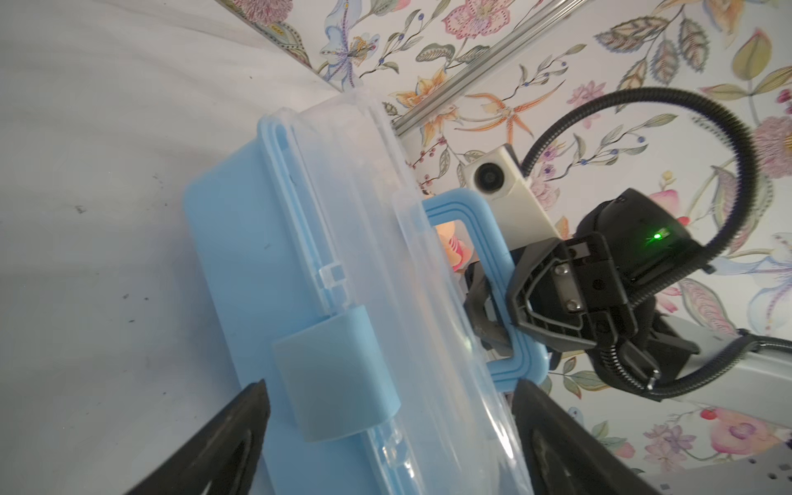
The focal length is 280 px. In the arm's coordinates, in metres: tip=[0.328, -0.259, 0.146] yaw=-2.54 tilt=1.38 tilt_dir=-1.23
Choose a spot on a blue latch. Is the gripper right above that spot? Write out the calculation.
Blue latch: pixel (338, 377)
Where the gripper would land: (185, 457)
Offset right in the image ≈ 0.001 m
Offset up in the image ≈ 0.014 m
Image right, in the arm's axes = (cos(yaw), sin(yaw)) = (cos(-2.54), sin(-2.54)) = (-0.824, -0.566)
Image up, in the arm's axes = (-sin(yaw), cos(yaw)) = (0.566, -0.824)
Move = offset right × image right + offset up × image up = 0.001 × (-0.824, -0.566) + 0.014 × (0.566, -0.824) = (0.007, -0.012) m
New position = tip + move = (0.328, -0.259) + (0.007, -0.012) = (0.335, -0.271) m
Distance to move = √(0.007² + (-0.012)²) = 0.014 m
Lined up (within 0.02 m)? 0.014 < 0.02, so yes
